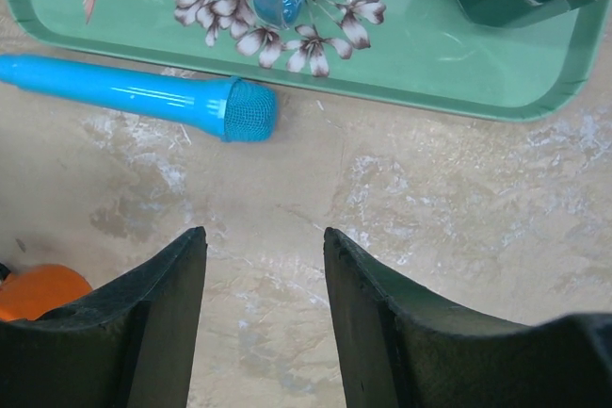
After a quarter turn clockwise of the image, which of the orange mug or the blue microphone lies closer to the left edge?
The orange mug.
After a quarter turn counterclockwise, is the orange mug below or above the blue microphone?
Below.
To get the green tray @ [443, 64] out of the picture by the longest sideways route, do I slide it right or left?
Left.
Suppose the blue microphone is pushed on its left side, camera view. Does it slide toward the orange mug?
No.
